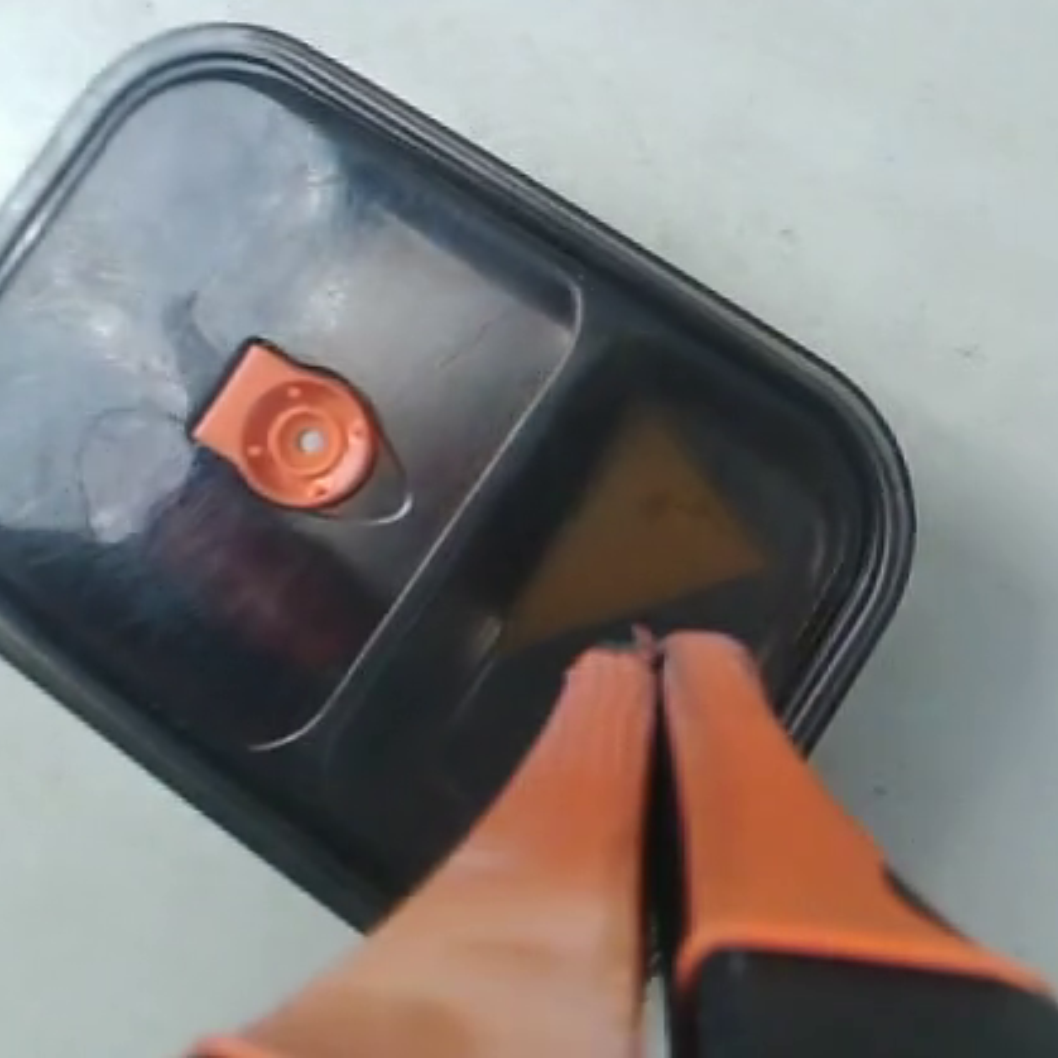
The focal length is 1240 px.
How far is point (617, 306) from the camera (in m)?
0.286
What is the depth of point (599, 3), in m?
0.357
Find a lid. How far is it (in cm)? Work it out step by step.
Position in the image: (170, 253)
Edge pixels: (192, 801), (580, 210)
Apparent span = √((580 − 192)² + (801 − 210)²) = 707 px
Real span ≈ 15.4 cm
Depth = focal length × real span ÷ apparent span = 1240 × 15.4 ÷ 707 = 27.0 cm
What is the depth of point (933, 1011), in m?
0.062
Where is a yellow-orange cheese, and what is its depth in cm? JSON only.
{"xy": [635, 523], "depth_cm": 28.6}
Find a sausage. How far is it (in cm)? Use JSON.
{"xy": [246, 579], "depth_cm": 28.1}
